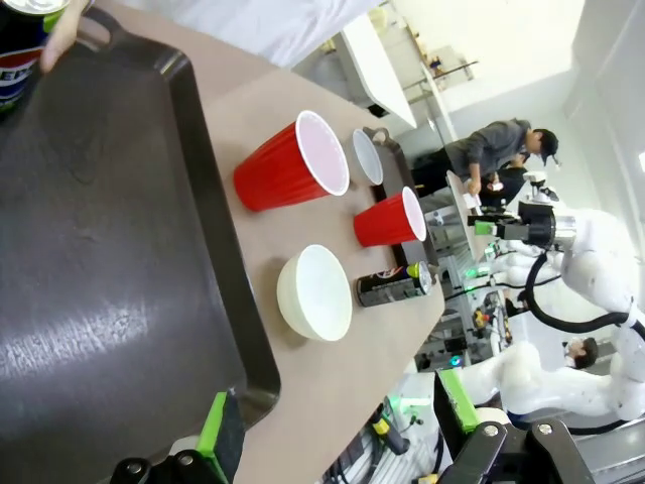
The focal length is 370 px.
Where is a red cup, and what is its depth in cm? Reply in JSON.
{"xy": [298, 166], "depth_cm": 34.6}
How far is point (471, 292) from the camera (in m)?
1.72
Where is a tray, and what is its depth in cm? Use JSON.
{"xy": [131, 322], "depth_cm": 26.0}
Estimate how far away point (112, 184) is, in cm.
27.1
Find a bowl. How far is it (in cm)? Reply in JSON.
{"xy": [314, 294], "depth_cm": 42.2}
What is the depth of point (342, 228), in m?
0.59
